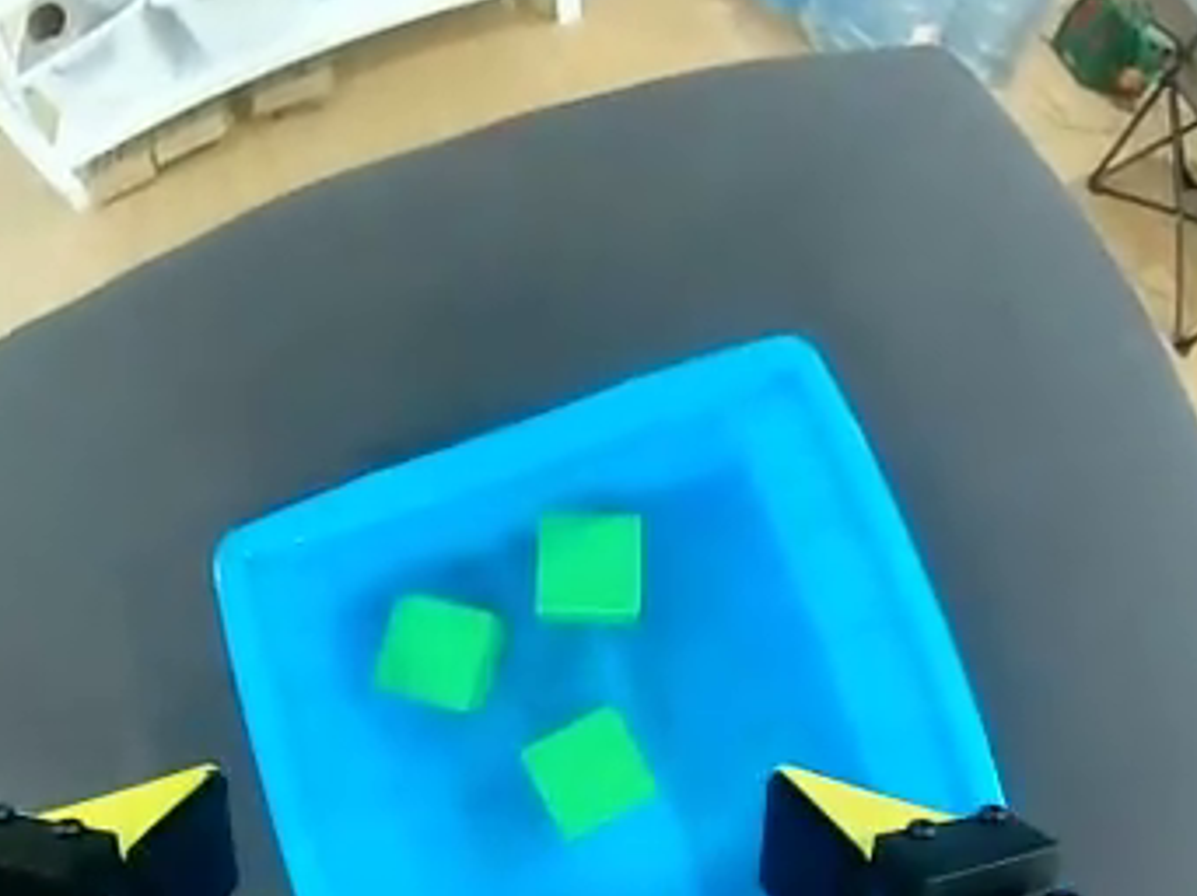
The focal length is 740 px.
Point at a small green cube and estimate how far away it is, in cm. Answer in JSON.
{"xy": [589, 771], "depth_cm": 19.4}
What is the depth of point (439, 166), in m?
0.298
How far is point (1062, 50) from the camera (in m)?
1.131
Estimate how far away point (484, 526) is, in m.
0.211
